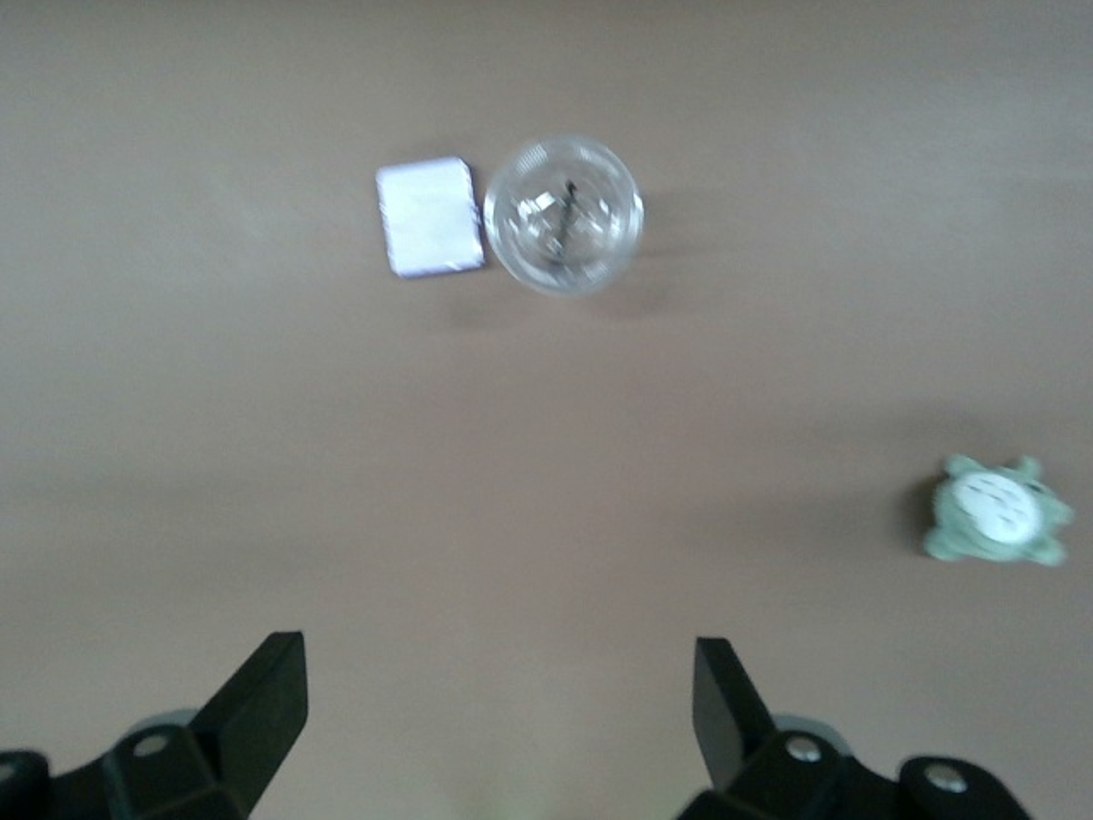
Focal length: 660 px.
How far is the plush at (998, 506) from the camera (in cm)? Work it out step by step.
Real size ~ 8.2 cm
Opposite edges: (996, 560), (1001, 466)
Size in pixels = sqrt((1001 - 996)**2 + (560 - 466)**2) = 94 px
Distance = focal length * real size / size in pixels = 660 * 8.2 / 94 = 57.6 cm
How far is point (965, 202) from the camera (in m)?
0.548
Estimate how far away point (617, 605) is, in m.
0.625
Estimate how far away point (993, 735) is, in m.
0.640
